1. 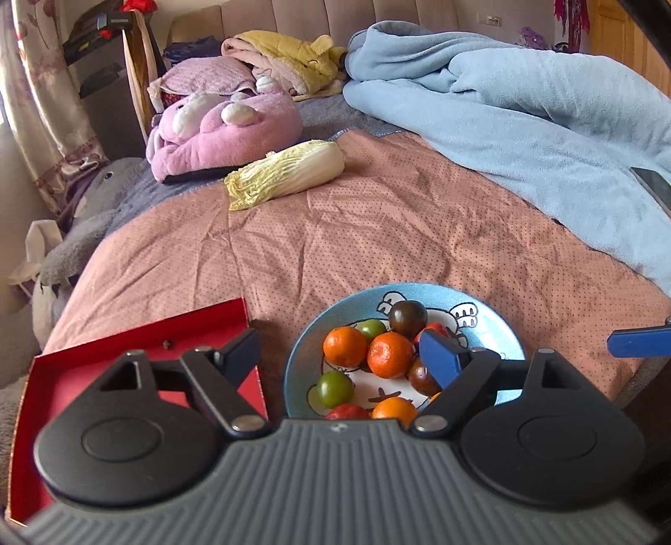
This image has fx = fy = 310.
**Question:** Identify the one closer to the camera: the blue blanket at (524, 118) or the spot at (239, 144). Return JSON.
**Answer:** {"value": "blue blanket at (524, 118)"}

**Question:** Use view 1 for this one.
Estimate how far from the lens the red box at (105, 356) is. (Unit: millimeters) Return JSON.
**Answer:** {"value_mm": 283}

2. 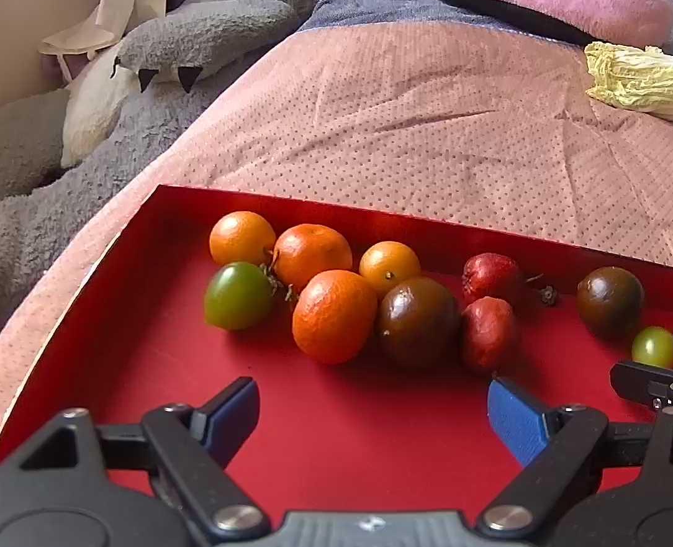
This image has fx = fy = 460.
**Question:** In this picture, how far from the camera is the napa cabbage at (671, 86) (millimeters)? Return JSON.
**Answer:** {"value_mm": 352}

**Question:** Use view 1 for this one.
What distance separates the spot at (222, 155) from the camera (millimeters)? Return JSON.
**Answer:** {"value_mm": 554}

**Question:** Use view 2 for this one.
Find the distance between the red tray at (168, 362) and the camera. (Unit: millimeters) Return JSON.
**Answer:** {"value_mm": 206}

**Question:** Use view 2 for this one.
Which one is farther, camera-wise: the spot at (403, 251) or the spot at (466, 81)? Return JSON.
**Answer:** {"value": "spot at (466, 81)"}

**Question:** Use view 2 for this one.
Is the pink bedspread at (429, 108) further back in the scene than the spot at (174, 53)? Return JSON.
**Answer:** {"value": false}

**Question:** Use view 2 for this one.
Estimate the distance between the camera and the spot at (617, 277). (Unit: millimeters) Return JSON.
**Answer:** {"value_mm": 203}

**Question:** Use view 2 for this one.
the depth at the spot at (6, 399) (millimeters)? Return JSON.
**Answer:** {"value_mm": 195}

